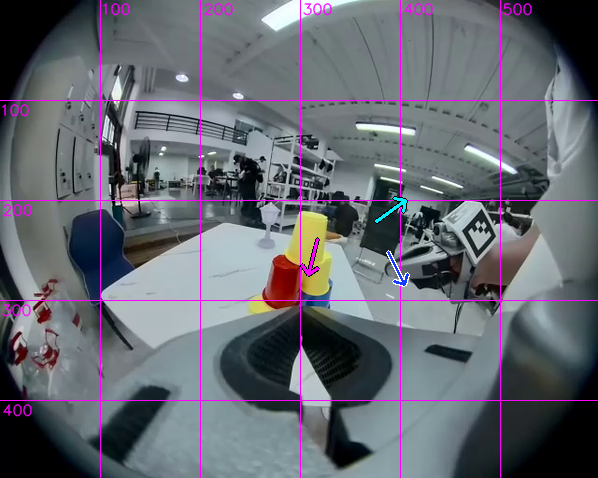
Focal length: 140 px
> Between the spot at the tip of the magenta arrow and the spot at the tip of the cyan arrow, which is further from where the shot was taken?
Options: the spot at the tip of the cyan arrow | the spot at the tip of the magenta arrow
the spot at the tip of the cyan arrow
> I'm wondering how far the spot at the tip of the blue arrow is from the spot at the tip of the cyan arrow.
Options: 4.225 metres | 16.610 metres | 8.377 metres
4.225 metres
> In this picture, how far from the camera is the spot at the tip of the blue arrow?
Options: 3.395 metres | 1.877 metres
1.877 metres
